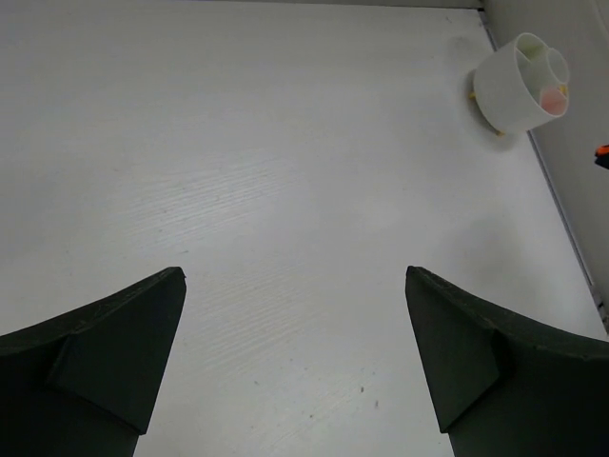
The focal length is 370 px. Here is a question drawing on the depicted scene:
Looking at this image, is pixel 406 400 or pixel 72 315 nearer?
pixel 72 315

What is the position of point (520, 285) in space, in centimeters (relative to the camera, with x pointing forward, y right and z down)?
(61.9, 35.6, 8.6)

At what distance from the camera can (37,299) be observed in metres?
0.30

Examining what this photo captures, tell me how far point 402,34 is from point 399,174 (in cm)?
24.9

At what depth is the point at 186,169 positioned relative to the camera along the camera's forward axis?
37.9cm

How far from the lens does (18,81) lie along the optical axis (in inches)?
12.65

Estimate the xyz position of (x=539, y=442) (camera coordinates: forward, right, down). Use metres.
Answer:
(0.069, 0.043, 0.039)

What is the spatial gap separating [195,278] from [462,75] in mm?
585

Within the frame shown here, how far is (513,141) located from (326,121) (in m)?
0.42

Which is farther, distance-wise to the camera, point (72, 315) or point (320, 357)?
point (320, 357)

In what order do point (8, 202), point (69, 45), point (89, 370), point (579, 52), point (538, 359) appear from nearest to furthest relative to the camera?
point (538, 359) < point (89, 370) < point (8, 202) < point (69, 45) < point (579, 52)

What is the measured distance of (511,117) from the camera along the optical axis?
24.15 inches

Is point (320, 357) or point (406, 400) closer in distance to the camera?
point (320, 357)

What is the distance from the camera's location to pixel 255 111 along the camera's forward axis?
433mm

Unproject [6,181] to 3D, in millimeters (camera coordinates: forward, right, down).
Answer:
(303, -247, -43)

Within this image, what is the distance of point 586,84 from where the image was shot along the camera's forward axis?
2.265 ft

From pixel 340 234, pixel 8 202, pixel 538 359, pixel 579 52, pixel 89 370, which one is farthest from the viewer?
pixel 579 52

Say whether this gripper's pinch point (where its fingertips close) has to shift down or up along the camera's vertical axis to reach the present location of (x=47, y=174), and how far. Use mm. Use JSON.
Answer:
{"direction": "up", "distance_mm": 67}

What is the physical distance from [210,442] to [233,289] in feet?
0.46

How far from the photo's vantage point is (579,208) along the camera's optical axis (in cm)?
76.2

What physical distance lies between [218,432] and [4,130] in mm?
322

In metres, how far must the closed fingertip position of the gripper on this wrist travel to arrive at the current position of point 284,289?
0.26

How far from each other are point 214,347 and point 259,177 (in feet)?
0.61

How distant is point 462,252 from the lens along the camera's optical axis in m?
0.56

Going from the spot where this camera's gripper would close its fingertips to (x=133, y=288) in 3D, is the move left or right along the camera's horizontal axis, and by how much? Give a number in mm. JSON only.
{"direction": "left", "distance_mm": 49}

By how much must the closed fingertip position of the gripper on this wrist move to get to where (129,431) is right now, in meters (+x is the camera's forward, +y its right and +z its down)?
(-0.043, -0.045, 0.041)

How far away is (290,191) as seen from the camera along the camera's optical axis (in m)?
0.43
